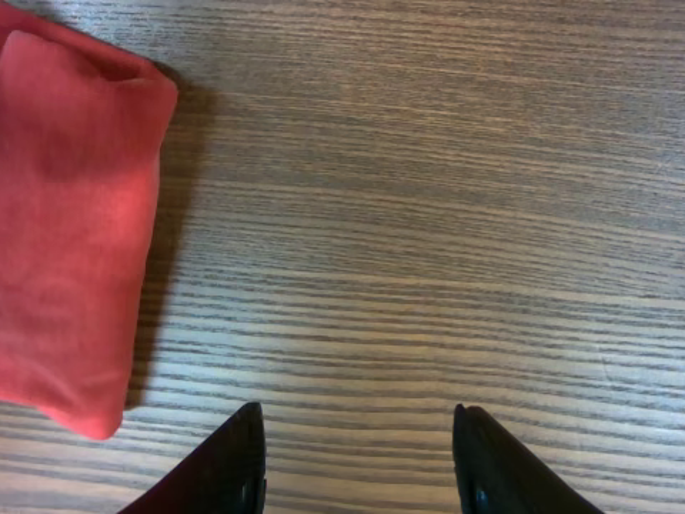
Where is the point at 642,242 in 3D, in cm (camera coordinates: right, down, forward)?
(11.4, -0.6, 16.7)

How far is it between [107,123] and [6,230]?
0.062 meters

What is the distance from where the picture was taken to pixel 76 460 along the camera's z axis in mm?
245

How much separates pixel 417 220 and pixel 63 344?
14.6cm

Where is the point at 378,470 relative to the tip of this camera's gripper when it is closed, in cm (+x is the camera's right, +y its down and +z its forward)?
(1.2, 6.6, 12.3)

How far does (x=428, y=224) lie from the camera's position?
0.587 ft

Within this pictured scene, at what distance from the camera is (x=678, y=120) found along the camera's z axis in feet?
0.504

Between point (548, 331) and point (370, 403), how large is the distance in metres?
0.083

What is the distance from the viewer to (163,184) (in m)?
0.191

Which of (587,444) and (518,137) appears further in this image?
(587,444)

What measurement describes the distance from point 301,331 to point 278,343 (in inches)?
0.47

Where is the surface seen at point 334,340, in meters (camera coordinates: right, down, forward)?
(-0.003, 0.036, 0.200)

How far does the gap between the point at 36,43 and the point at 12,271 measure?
8.3 centimetres

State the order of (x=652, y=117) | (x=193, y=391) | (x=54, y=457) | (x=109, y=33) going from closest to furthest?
(x=652, y=117) < (x=109, y=33) < (x=193, y=391) < (x=54, y=457)

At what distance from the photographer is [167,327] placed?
212 mm

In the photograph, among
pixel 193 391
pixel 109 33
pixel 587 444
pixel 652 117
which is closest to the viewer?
pixel 652 117

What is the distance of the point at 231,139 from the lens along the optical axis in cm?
18.1

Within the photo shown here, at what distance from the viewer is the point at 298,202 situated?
0.605 feet

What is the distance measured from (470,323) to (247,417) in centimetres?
12.5

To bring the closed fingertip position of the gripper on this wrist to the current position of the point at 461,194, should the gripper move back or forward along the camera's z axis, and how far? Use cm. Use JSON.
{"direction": "forward", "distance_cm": 7.9}

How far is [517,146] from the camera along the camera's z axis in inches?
6.49

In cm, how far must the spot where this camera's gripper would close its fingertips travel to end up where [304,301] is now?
10.6

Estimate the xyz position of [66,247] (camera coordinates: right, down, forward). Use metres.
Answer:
(-0.098, -0.003, 0.170)

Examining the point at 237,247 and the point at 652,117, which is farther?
the point at 237,247

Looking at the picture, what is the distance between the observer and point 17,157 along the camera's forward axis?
156 millimetres

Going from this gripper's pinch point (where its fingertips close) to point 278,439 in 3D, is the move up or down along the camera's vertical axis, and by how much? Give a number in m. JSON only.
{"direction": "down", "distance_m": 0.051}

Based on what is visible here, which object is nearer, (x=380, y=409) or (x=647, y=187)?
(x=647, y=187)
